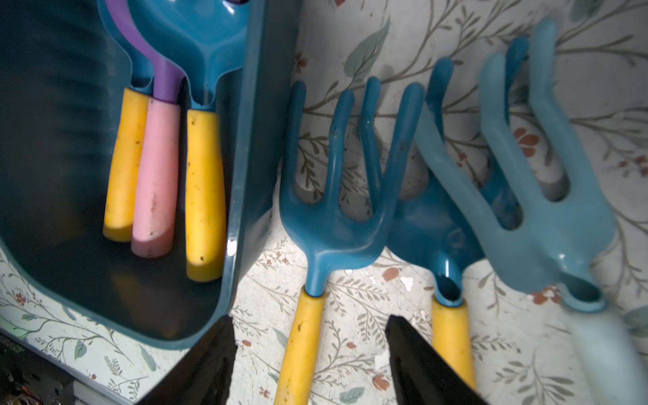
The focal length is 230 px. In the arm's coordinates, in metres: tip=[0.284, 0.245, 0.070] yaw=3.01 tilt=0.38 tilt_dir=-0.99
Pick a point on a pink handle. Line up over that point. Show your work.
Pink handle: at (154, 221)
Going straight down, the gripper lands at: (335, 272)
Gap right in the picture ≈ -0.122 m
Gap up in the picture ≈ 0.024 m
Picture right, in the arm's axes = (cos(yaw), sin(yaw)) = (cos(3.01), sin(3.01)) = (-0.991, 0.131)
Picture up, in the arm's axes = (-sin(yaw), cos(yaw)) = (-0.131, -0.991)
Move = gap right × picture right + gap up × picture up = -0.122 × (-0.991, 0.131) + 0.024 × (-0.131, -0.991) = (0.118, -0.040) m
New position = tip + move = (0.284, 0.245) + (0.118, -0.040) = (0.402, 0.205) m
Length of the move = √(0.118² + (-0.040)²) = 0.125 m
Lined up before the move (within 0.02 m)? 0.125 ≥ 0.02, so no
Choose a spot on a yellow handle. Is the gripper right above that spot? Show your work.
Yellow handle: at (300, 357)
Going straight down, the gripper lands at: (335, 272)
Gap right in the picture ≈ -0.021 m
Gap up in the picture ≈ -0.058 m
Picture right, in the arm's axes = (cos(yaw), sin(yaw)) = (cos(3.01), sin(3.01)) = (-0.991, 0.131)
Picture up, in the arm's axes = (-sin(yaw), cos(yaw)) = (-0.131, -0.991)
Move = gap right × picture right + gap up × picture up = -0.021 × (-0.991, 0.131) + (-0.058) × (-0.131, -0.991) = (0.028, 0.055) m
New position = tip + move = (0.284, 0.245) + (0.028, 0.055) = (0.312, 0.300) m
Length of the move = √(0.028² + 0.055²) = 0.062 m
Lined up (within 0.02 m)? 0.062 ≥ 0.02, so no
